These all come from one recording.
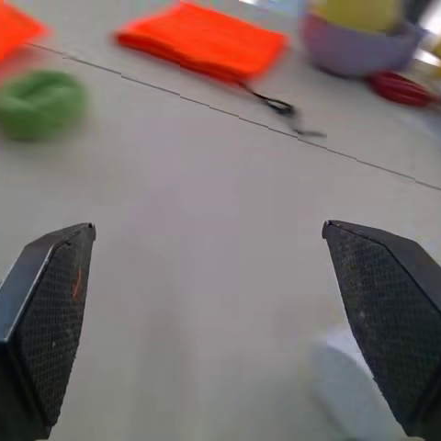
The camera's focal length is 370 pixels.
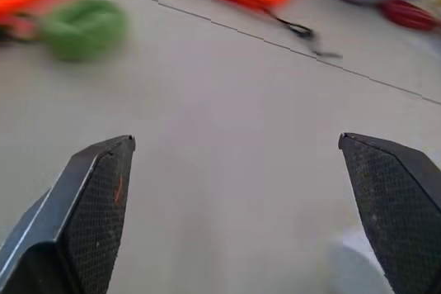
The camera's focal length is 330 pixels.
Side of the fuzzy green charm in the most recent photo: left.
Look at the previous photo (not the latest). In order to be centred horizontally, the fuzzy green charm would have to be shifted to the right.
